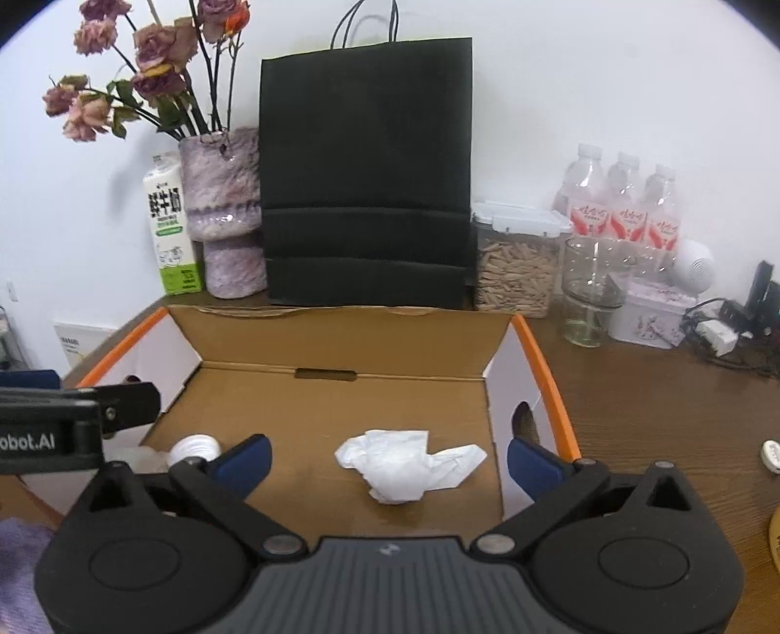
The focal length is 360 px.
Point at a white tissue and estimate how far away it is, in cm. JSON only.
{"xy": [399, 469], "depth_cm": 21.9}
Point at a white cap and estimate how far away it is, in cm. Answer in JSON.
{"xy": [586, 150], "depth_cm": 36.0}
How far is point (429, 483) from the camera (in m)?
0.219
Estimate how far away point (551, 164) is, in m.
0.413
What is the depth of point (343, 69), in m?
0.310
